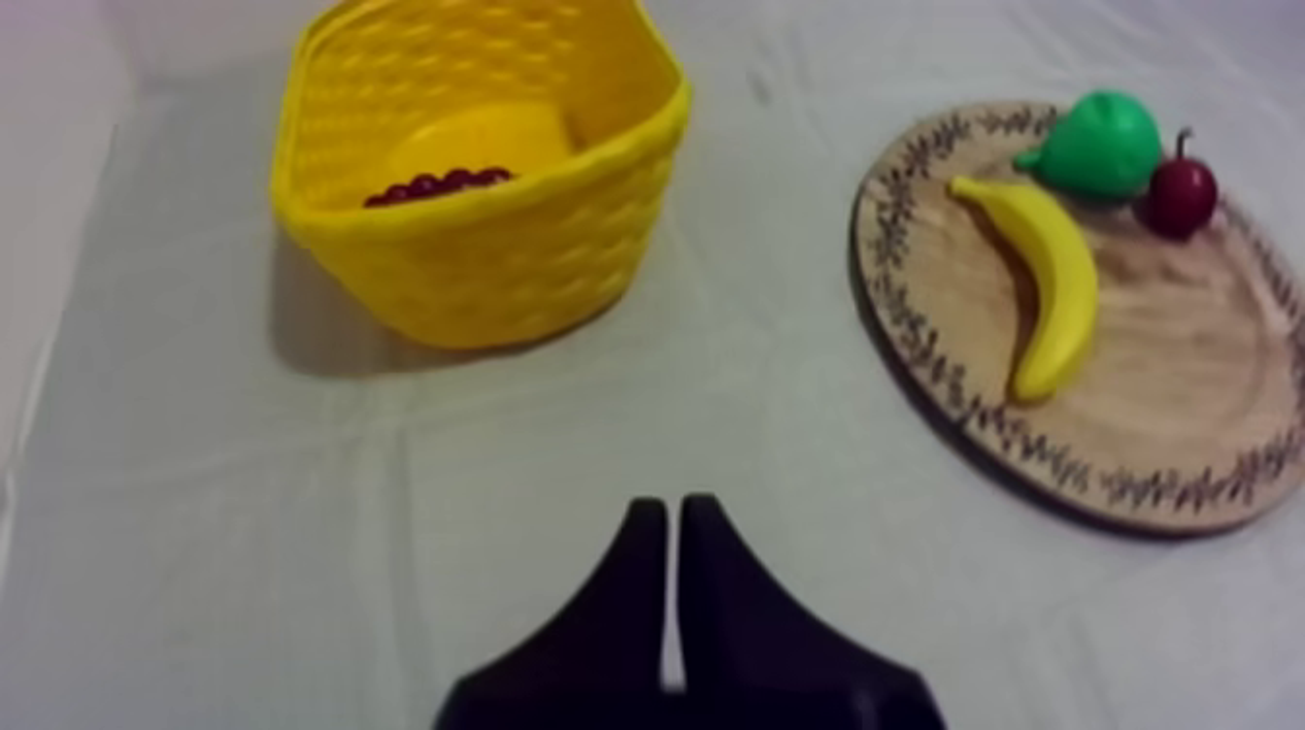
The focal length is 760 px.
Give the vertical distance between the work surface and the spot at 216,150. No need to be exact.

0in

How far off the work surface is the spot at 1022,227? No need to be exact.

1in

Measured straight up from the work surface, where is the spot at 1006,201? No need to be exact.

1in

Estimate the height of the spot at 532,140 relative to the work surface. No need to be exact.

0in

